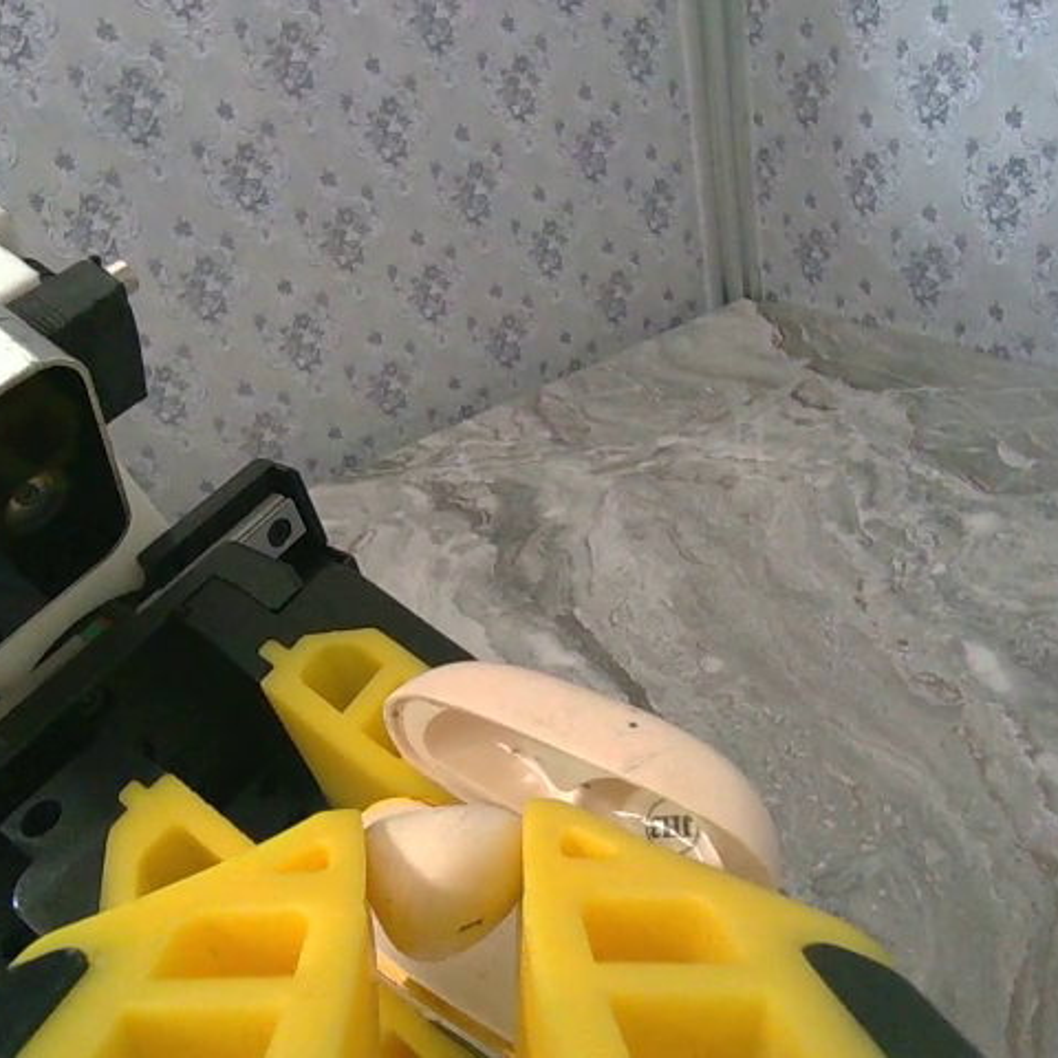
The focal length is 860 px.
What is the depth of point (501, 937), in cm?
9.6
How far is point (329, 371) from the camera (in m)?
0.71
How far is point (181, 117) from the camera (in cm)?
59.9
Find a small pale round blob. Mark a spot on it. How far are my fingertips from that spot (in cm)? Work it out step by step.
Where the fingertips would meet: at (444, 855), depth ≈ 9.3 cm
Small pale round blob: at (444, 865), depth ≈ 8.2 cm
Ahead = object depth - fingertip depth = 8.2 - 9.3 = -1.1 cm
Right of the fingertips ≈ 0.0 cm
Down from the fingertips ≈ -0.3 cm
Total distance = √(ahead² + right² + down²) = √((-1.1)² + 0.0² + (-0.3)²) = 1.1 cm
